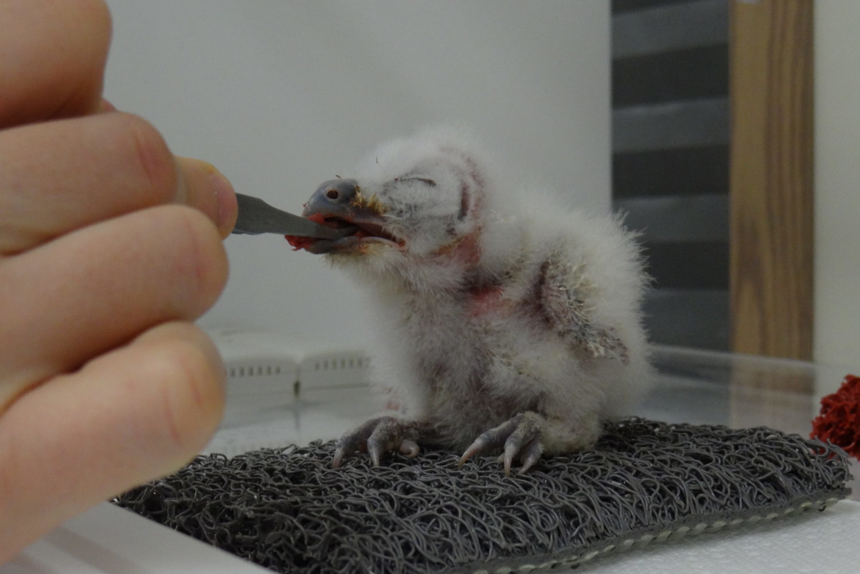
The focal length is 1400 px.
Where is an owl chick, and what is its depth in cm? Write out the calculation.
Pixel: (483, 305)
Edge pixels: (359, 168), (599, 431)
Apparent size = √((599 − 359)² + (431 − 168)²) = 356 px
Actual size ≈ 8.5 cm
Distance from the camera = focal length × actual size ÷ apparent size = 1400 × 8.5 ÷ 356 = 33.4 cm
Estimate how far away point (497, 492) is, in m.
0.298
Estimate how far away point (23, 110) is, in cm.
24.5
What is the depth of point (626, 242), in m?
0.360
